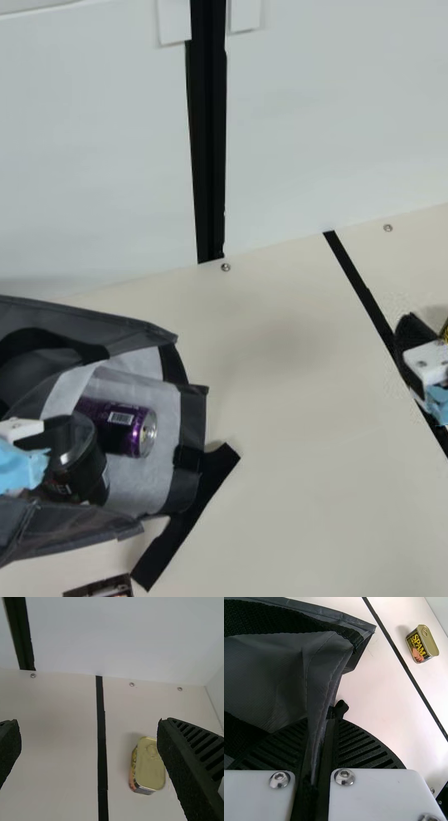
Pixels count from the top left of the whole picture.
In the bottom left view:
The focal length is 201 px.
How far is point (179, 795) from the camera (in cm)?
8.4
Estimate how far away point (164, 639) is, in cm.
45.2
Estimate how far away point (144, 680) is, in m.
0.560
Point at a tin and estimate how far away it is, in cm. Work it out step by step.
Position in the image: (148, 765)
Endpoints: (147, 737), (147, 794)
Size in pixels = 794 - 737 = 57 px
True size: about 10.6 cm
Depth = focal length * true size / size in pixels = 201 * 10.6 / 57 = 37.4 cm
